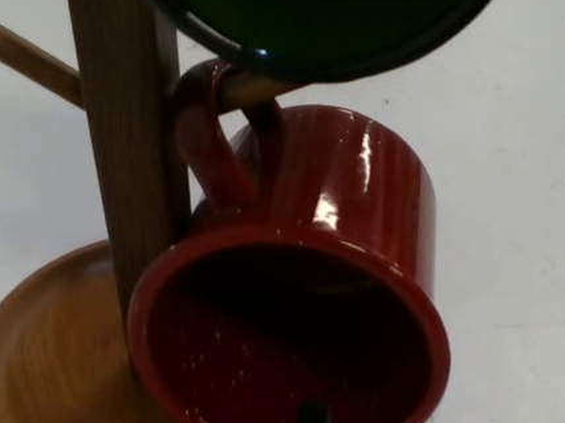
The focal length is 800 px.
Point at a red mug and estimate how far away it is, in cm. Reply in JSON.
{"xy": [289, 301], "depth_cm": 33.3}
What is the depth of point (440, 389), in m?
0.245
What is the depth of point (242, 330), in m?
0.316
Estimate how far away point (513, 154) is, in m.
0.481
